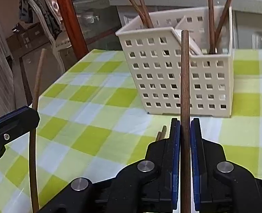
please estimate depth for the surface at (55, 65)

299.2 centimeters

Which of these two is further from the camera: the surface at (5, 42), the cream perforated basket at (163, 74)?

The surface at (5, 42)

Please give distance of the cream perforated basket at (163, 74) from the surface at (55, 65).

300.5 centimeters

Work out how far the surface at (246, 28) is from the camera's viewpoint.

52.4 centimeters

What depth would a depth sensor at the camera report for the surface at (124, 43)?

27.7 centimeters

